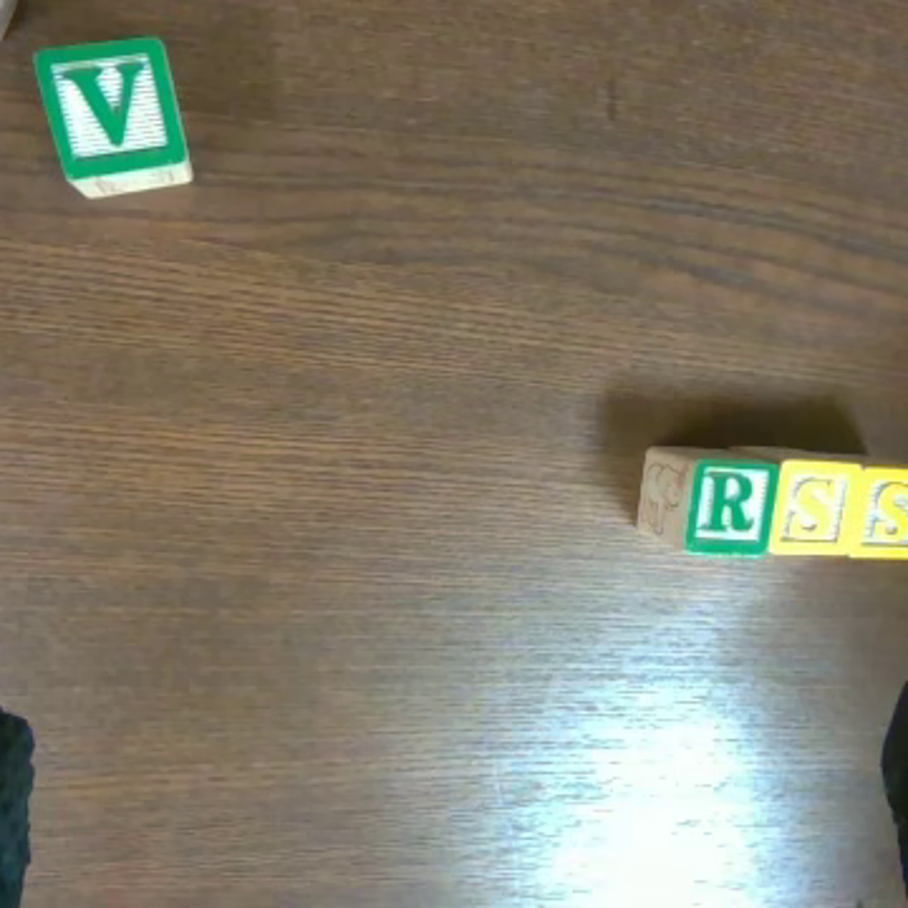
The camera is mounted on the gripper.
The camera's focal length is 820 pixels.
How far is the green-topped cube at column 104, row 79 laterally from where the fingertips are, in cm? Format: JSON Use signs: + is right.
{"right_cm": -7.8}
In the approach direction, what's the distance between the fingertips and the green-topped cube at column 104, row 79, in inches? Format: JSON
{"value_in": 5.7}
